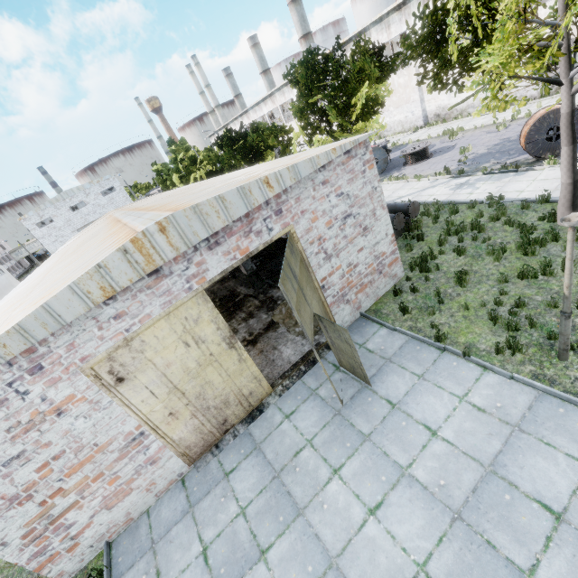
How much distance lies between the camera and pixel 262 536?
5762 millimetres

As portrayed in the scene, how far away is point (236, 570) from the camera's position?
5492 millimetres

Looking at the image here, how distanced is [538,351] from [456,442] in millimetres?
2887

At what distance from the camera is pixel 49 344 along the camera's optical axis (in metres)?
5.47

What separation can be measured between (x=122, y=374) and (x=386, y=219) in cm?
866

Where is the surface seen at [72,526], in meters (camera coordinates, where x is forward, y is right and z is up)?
(6.45, -4.83, -5.31)

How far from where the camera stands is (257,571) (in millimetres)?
5344

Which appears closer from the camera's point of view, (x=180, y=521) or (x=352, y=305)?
(x=180, y=521)

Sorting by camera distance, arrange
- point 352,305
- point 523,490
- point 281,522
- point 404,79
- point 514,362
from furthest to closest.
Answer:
point 404,79 → point 352,305 → point 514,362 → point 281,522 → point 523,490

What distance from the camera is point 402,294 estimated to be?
988 cm

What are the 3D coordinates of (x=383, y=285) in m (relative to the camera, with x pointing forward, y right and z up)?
(10.20, 3.33, 0.11)

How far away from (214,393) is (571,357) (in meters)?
8.14

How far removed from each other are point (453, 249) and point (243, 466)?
9.77m

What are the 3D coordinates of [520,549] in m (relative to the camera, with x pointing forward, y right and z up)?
(4.25, 3.41, -3.84)

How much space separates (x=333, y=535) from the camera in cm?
531

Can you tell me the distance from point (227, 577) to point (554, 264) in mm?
11048

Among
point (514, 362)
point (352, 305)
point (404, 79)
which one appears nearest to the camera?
point (514, 362)

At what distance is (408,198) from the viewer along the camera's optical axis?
15352 millimetres

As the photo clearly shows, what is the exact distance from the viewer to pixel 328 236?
8406 millimetres

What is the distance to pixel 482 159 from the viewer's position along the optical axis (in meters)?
16.3

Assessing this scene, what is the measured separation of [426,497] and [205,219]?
684cm

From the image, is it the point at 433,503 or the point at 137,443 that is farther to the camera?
the point at 137,443

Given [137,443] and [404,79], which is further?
[404,79]
